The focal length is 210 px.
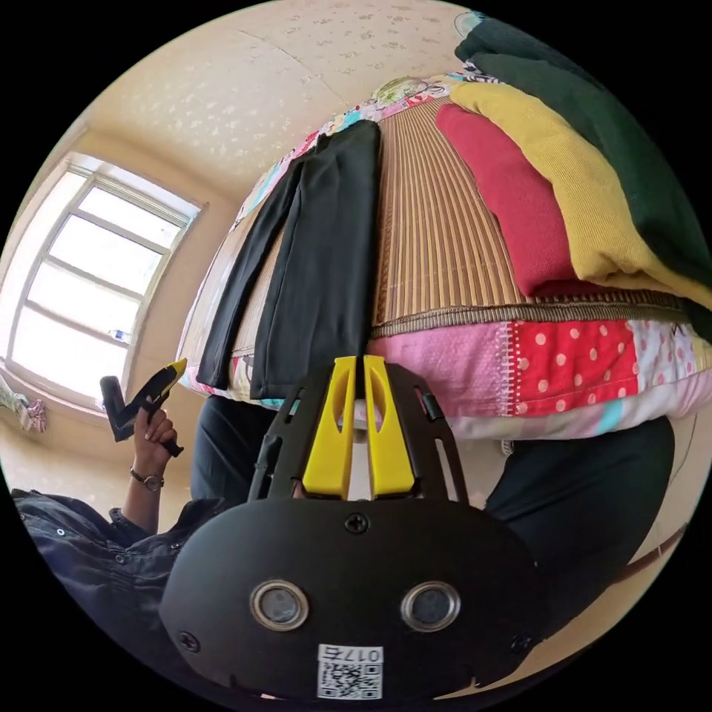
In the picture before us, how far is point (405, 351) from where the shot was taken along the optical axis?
0.600 feet

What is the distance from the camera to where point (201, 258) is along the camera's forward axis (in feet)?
4.607

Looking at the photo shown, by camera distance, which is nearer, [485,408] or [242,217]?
[485,408]

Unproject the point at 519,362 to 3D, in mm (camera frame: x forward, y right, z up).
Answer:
(131, 128, 1)

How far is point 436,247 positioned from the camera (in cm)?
19.1

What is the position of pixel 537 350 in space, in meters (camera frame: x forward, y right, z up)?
(0.123, 0.141, 0.010)

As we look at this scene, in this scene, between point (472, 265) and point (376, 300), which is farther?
point (376, 300)

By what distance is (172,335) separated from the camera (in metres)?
1.274

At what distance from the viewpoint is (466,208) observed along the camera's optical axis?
7.15 inches

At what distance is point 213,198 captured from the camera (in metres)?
1.361

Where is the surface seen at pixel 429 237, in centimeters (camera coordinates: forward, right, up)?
(20.0, 8.5, 14.1)

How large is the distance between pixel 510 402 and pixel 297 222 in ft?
1.436

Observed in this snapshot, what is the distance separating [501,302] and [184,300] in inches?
77.67

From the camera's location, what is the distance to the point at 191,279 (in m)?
1.365

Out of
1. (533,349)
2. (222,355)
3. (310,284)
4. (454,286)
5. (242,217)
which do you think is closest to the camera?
(533,349)

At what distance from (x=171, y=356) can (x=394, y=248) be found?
1.804 meters

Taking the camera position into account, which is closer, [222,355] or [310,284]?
[310,284]

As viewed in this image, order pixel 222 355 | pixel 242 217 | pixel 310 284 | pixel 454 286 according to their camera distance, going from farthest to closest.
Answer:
pixel 242 217 > pixel 222 355 > pixel 310 284 > pixel 454 286

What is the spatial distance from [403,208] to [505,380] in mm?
253

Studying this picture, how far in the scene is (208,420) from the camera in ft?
1.515

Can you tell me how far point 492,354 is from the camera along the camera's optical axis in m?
0.144

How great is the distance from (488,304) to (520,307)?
2.7 centimetres

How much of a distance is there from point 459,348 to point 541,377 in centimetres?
7.1
